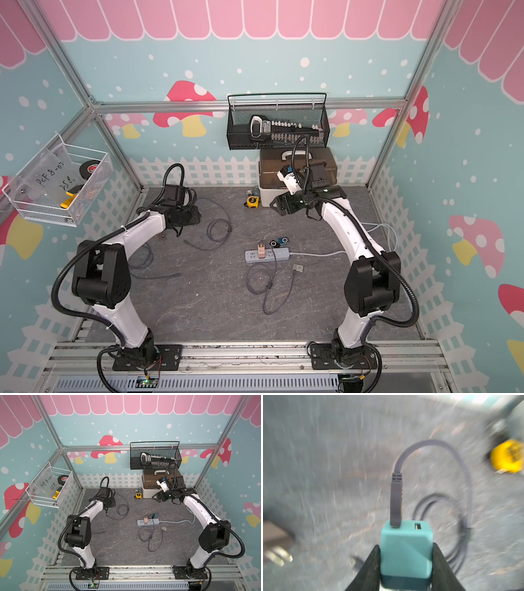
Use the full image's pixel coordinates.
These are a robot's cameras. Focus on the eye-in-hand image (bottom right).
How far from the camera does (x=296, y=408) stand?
212 millimetres

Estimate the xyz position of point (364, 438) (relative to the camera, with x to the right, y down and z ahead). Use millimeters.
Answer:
(-53, -99, 213)

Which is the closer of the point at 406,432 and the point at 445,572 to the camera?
the point at 445,572

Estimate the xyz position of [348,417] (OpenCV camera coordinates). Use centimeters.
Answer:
(-8.5, -13.5, 21.6)

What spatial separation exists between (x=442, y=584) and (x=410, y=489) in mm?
156

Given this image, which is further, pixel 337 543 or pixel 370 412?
pixel 370 412

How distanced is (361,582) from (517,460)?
33.0cm

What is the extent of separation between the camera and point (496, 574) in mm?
196

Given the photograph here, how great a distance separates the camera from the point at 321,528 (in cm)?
18.8

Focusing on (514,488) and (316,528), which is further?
(514,488)

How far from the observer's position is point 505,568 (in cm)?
19.9

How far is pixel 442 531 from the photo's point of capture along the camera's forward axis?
7.88 inches

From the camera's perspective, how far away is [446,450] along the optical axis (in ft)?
0.73

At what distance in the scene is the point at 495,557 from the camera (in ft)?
0.66

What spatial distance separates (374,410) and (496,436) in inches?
10.55

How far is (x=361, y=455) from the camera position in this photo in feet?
0.68

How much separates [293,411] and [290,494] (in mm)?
141

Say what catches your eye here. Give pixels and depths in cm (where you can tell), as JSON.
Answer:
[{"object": "teal charger", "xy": [405, 551], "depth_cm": 8.0}, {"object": "grey USB cable", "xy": [396, 496]}, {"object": "brown plug", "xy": [266, 544]}]
